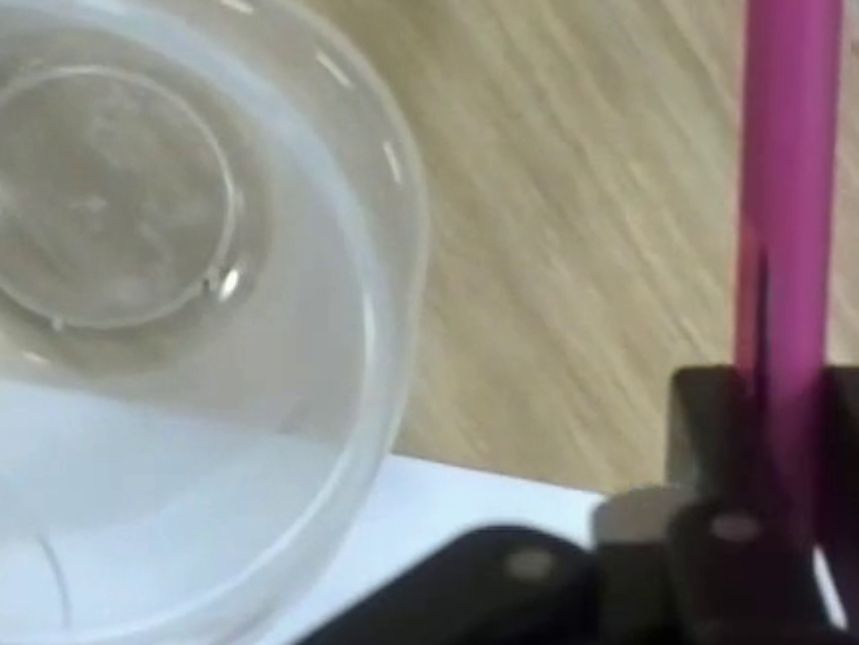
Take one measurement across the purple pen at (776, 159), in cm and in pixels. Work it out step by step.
Real span ≈ 1.0 cm
Endpoints: (740, 158), (837, 161)
Span in pixels = sqrt((837 - 740)^2 + (161 - 158)^2) = 97 px
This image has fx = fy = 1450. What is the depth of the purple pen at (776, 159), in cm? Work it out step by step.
Depth = focal length * real span / span in pixels = 1450 * 1.0 / 97 = 14.9 cm
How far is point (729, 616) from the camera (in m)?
0.108
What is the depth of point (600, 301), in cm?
25.3
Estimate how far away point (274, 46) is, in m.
0.172
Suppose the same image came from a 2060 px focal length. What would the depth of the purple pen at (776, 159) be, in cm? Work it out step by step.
Depth = focal length * real span / span in pixels = 2060 * 1.0 / 97 = 21.2 cm
